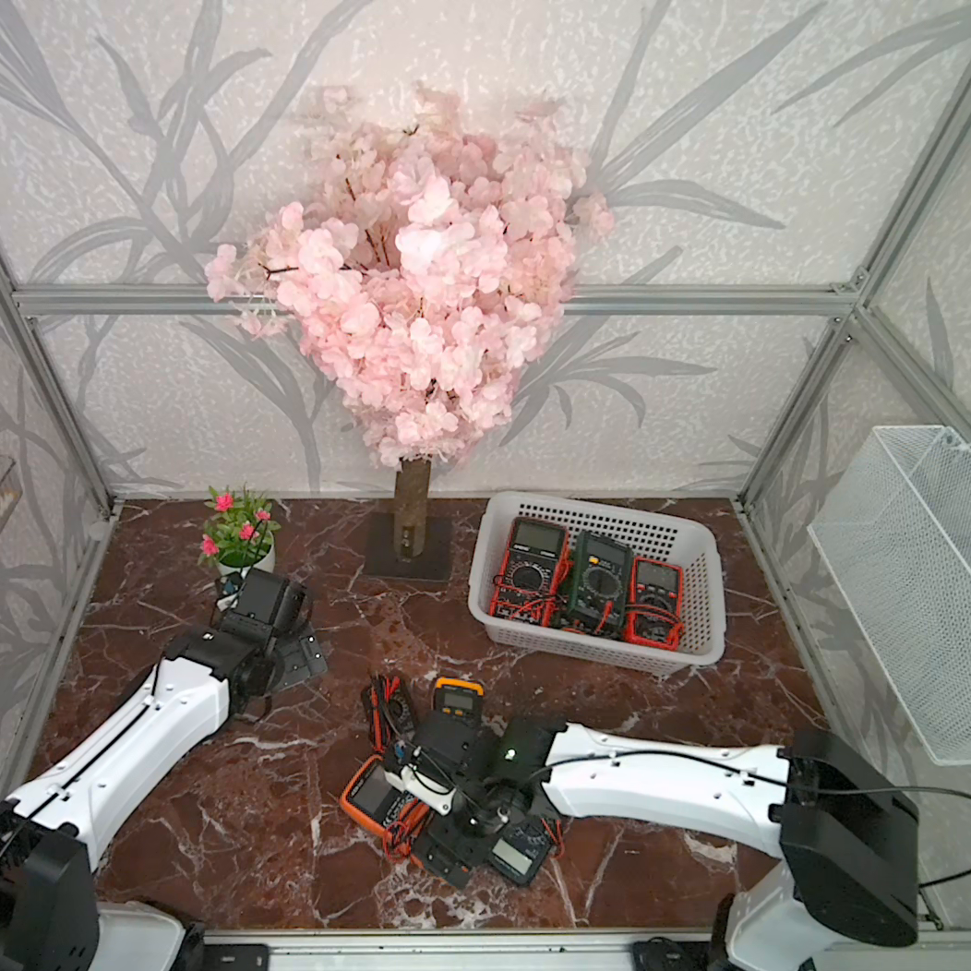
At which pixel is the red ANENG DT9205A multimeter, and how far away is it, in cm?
(531, 583), 100.3 cm
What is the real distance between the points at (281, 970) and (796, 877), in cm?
56.7
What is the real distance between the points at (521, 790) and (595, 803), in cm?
6.0
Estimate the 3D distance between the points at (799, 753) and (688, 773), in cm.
7.6
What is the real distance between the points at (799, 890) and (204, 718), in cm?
45.3
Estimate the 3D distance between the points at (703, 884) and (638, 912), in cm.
9.1
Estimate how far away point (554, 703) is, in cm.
97.3
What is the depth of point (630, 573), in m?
1.047
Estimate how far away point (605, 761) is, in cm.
54.1
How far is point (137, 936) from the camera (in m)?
0.574
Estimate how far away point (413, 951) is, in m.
0.782
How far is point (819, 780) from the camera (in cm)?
49.3
